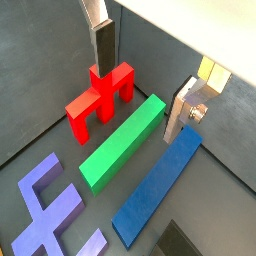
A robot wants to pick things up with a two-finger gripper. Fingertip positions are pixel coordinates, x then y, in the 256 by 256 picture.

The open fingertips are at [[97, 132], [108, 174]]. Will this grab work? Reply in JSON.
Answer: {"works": false, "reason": "finger_hits_object"}

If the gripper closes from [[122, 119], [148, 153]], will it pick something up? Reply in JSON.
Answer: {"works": true}

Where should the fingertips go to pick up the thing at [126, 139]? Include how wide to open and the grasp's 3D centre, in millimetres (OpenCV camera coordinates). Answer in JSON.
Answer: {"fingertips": [[117, 126], [135, 165]], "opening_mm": 80, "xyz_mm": [2, 25, 323]}

